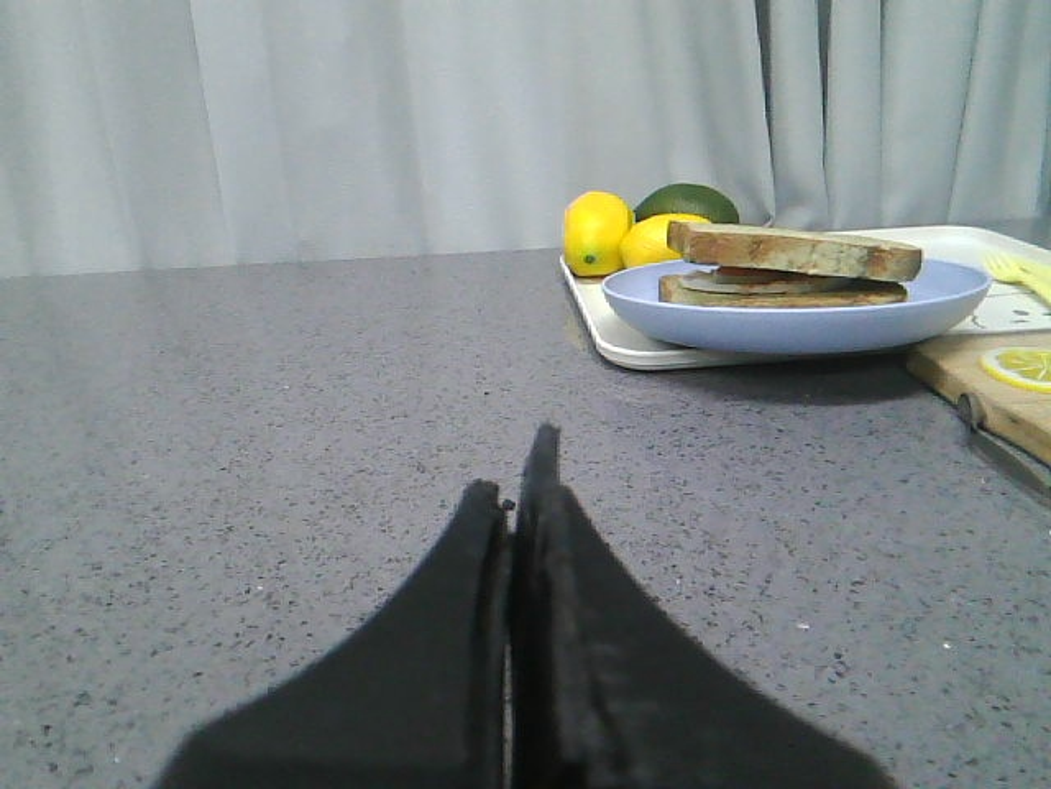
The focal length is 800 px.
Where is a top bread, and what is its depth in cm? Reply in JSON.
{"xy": [720, 245], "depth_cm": 45.1}
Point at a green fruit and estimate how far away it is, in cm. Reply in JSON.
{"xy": [677, 198], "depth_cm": 65.5}
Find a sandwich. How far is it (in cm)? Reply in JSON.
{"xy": [757, 267], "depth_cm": 45.4}
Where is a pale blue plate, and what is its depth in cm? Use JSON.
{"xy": [823, 336], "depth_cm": 40.8}
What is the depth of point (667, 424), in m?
0.418
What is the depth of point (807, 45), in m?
0.737
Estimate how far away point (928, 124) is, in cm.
77.8
